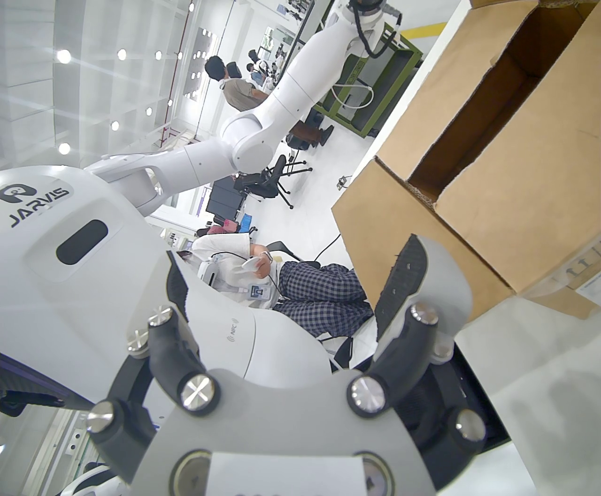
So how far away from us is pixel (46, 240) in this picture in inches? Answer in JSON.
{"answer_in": 8.1}

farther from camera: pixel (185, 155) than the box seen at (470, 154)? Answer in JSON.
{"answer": true}

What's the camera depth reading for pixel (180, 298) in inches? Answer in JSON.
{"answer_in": 3.9}

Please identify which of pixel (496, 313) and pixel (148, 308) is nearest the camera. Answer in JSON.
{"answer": "pixel (148, 308)"}

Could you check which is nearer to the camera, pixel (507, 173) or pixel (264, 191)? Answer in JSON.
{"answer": "pixel (507, 173)"}

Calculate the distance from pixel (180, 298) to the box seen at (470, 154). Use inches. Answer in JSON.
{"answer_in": 19.8}

